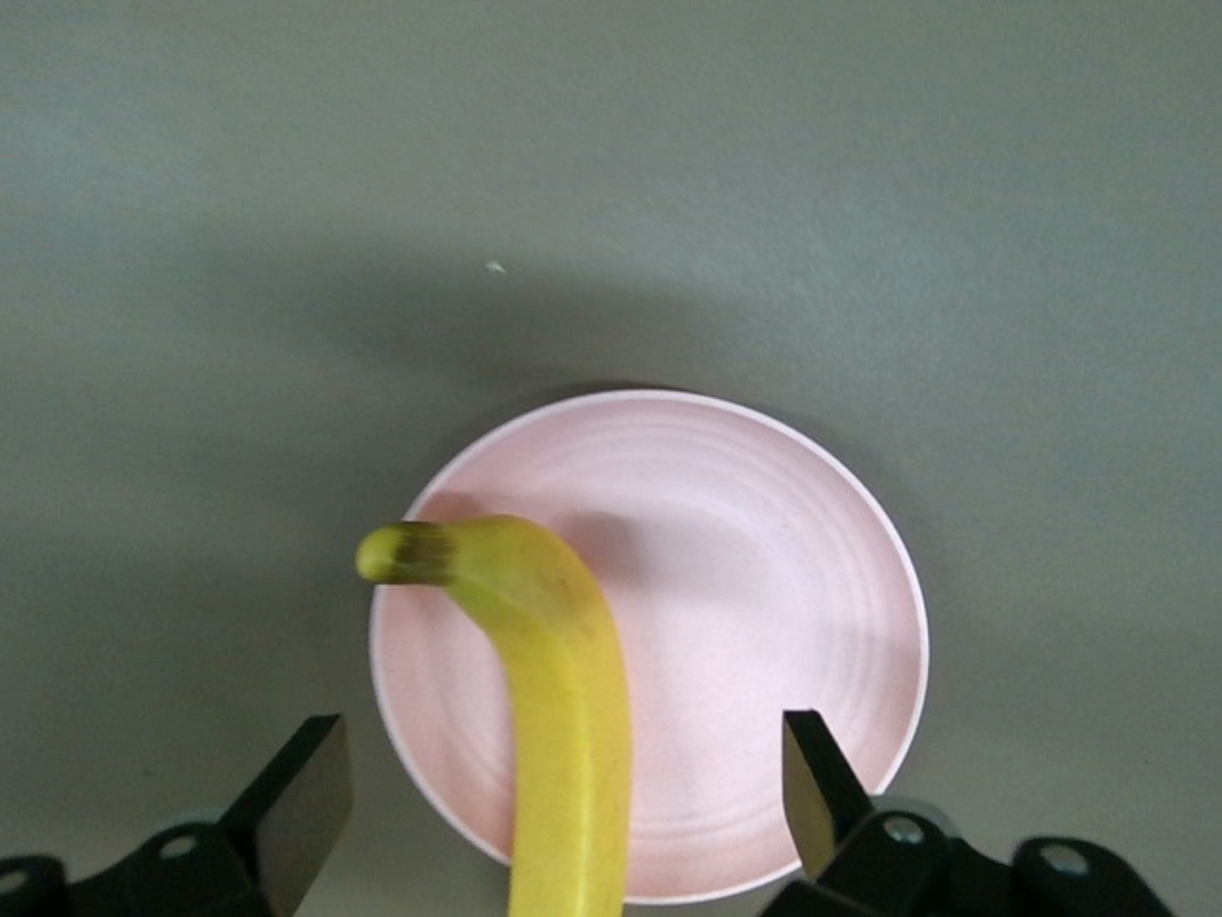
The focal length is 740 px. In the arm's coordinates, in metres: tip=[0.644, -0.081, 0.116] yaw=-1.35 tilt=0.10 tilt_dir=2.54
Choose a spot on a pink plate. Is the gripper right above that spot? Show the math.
Pink plate: pixel (757, 577)
Spot straight below the gripper: (600, 589)
Offset right in the image ≈ 0.055 m
Offset up in the image ≈ -0.003 m
Image right, in the arm's axes = (cos(yaw), sin(yaw)) = (cos(-1.35), sin(-1.35)) = (0.219, -0.976)
Image up, in the arm's axes = (-sin(yaw), cos(yaw)) = (0.976, 0.219)
Move = offset right · image right + offset up · image up = 0.055 · (0.219, -0.976) + (-0.003) · (0.976, 0.219) = (0.009, -0.054) m
New position = tip + move = (0.644, -0.081) + (0.009, -0.054) = (0.653, -0.135) m
Length of the move = √(0.009² + (-0.054)²) = 0.055 m
Lined up (within 0.02 m)? 0.055 ≥ 0.02, so no
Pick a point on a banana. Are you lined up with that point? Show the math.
Banana: pixel (516, 577)
Spot straight below the gripper: (600, 589)
Offset right in the image ≈ -0.024 m
Offset up in the image ≈ 0.013 m
Image right, in the arm's axes = (cos(yaw), sin(yaw)) = (cos(-1.35), sin(-1.35)) = (0.219, -0.976)
Image up, in the arm's axes = (-sin(yaw), cos(yaw)) = (0.976, 0.219)
Move = offset right · image right + offset up · image up = -0.024 · (0.219, -0.976) + 0.013 · (0.976, 0.219) = (0.007, 0.026) m
New position = tip + move = (0.644, -0.081) + (0.007, 0.026) = (0.651, -0.055) m
Length of the move = √(0.007² + 0.026²) = 0.027 m
Lined up (within 0.02 m)? 0.027 ≥ 0.02, so no
